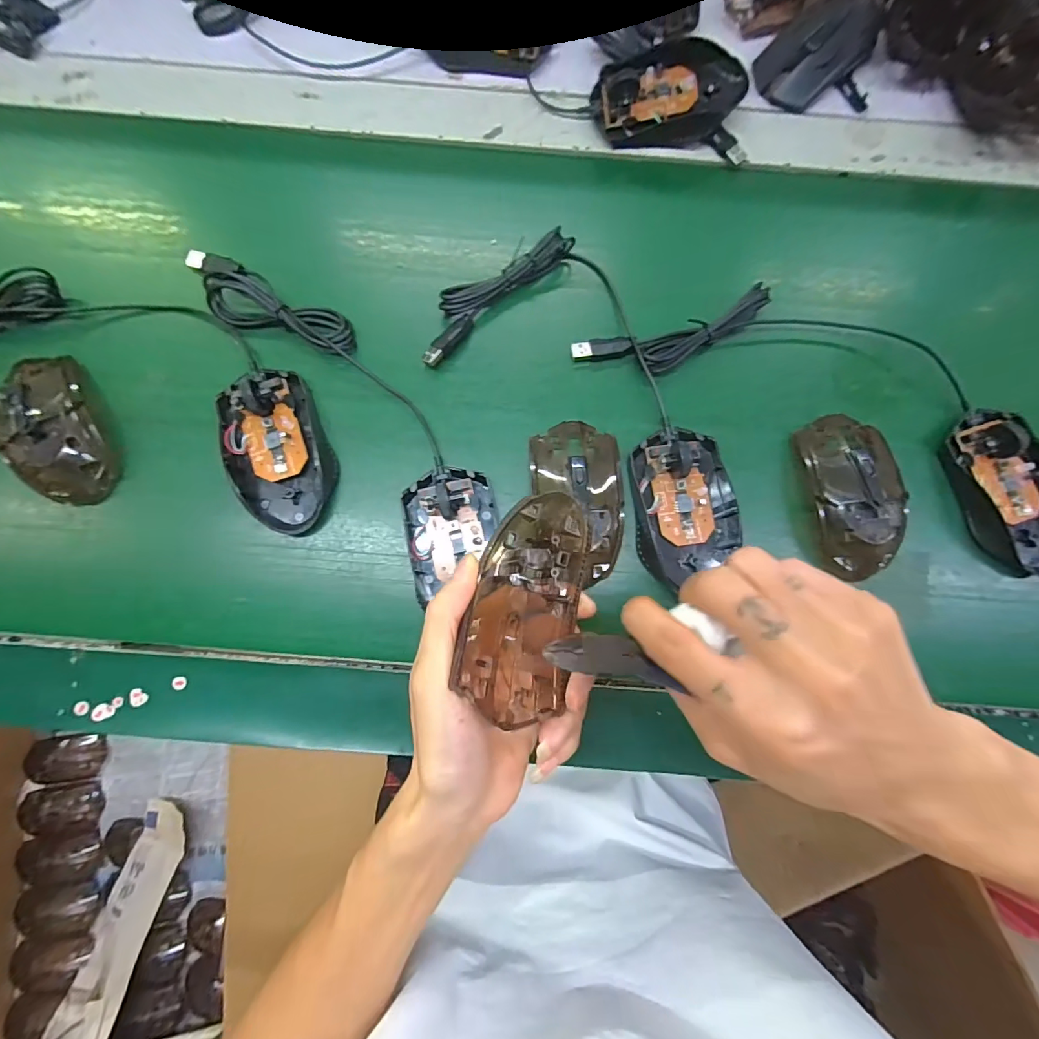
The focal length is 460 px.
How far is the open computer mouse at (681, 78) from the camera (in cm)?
35.4
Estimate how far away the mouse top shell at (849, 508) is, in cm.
30.6
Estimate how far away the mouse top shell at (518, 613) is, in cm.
23.2
